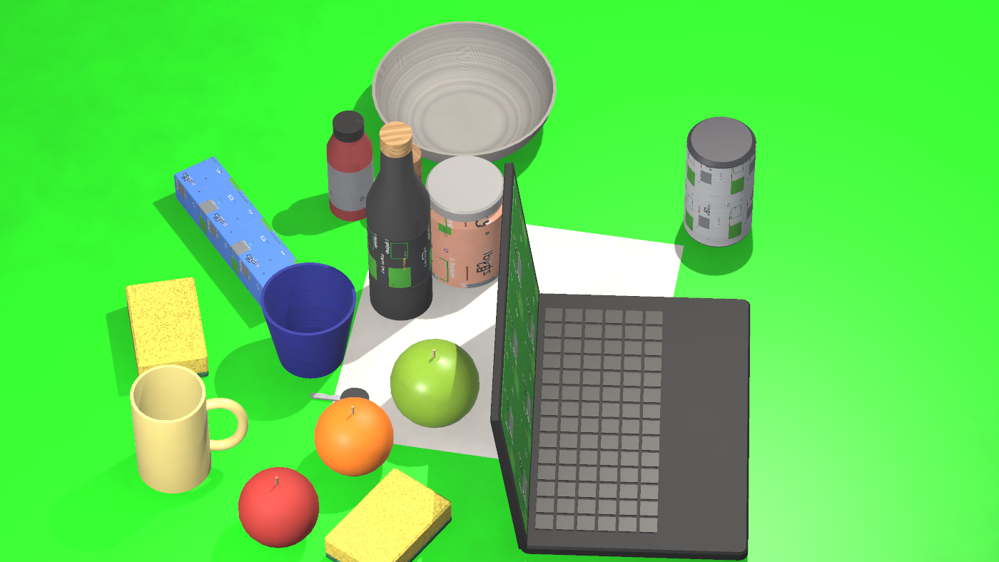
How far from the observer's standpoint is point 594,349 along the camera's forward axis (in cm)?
422.2

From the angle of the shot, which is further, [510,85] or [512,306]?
[510,85]

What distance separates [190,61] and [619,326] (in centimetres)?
55.4

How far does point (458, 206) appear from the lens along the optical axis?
13.806ft

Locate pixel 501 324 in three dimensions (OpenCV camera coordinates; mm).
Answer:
(2, 39, 4004)

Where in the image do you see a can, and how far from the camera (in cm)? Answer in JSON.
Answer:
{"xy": [719, 181], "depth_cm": 424.4}

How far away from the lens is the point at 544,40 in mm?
4501

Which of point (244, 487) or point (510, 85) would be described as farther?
point (510, 85)

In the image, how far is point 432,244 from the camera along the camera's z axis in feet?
13.96

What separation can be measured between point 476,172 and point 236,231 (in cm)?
24.2

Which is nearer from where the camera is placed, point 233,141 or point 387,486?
point 387,486

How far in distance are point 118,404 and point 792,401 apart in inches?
24.85

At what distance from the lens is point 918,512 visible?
13.487 ft

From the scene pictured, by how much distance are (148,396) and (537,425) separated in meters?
0.36

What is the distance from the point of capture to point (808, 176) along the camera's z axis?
14.370 feet

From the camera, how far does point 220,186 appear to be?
4.33m

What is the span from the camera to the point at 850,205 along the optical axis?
435.5 centimetres

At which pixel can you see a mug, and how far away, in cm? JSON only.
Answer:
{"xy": [177, 428], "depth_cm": 405.9}

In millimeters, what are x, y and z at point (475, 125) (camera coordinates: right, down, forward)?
(-24, -153, 4420)
